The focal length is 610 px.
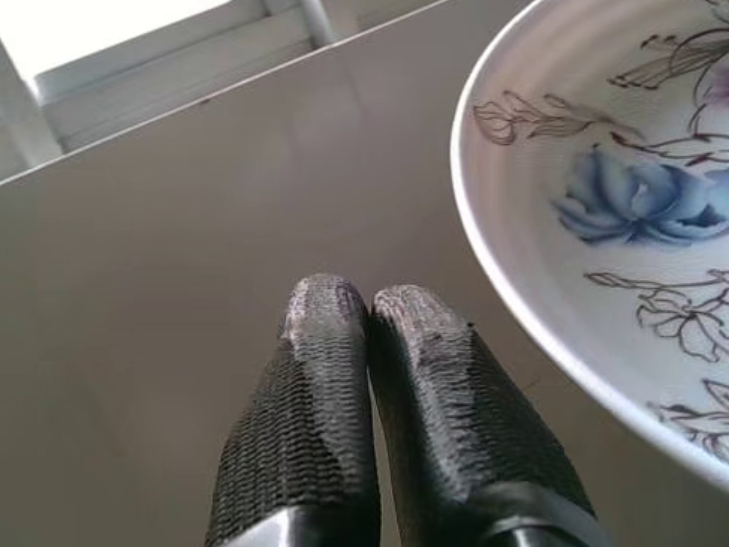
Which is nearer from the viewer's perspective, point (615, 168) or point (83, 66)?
point (615, 168)

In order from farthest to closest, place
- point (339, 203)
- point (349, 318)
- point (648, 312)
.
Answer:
point (339, 203), point (648, 312), point (349, 318)

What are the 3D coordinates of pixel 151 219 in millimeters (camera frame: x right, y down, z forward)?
(-103, -26, 290)

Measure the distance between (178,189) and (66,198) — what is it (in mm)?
51

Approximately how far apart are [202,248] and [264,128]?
6.8 cm

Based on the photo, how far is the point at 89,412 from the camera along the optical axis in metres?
0.292

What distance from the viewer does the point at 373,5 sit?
40.7 cm

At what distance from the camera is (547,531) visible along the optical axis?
0.192ft

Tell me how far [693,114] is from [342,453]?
0.602ft

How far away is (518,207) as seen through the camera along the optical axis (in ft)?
0.563

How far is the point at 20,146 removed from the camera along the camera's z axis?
12.65 inches

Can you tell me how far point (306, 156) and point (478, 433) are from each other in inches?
10.51

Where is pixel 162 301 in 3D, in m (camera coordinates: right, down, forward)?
(-0.100, 0.014, 0.297)

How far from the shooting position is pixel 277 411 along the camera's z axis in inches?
2.61

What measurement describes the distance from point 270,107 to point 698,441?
0.247 metres

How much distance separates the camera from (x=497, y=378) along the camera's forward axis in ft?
0.236

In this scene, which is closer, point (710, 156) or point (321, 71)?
point (710, 156)

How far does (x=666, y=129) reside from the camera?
0.638 ft

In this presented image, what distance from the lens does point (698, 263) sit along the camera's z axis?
16.4 cm

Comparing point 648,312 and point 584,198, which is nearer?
point 648,312

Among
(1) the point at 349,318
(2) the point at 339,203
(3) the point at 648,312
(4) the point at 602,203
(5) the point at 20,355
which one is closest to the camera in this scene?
(1) the point at 349,318

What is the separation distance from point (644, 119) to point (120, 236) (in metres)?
0.227

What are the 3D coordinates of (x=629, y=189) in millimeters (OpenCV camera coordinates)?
(78, -25, 184)
